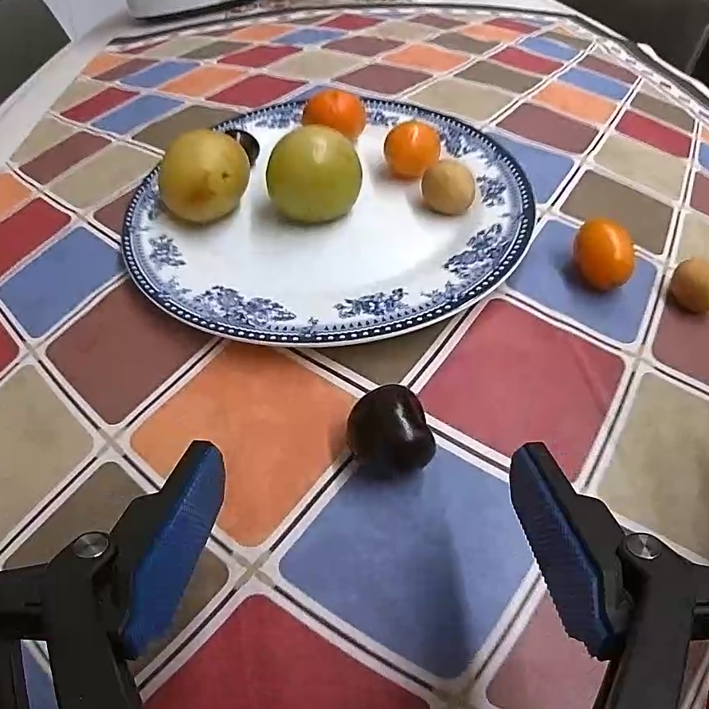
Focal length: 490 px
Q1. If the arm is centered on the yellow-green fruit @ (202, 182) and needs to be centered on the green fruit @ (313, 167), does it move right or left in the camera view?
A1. Right.

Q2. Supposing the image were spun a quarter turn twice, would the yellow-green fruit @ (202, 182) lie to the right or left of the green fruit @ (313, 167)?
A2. Right.

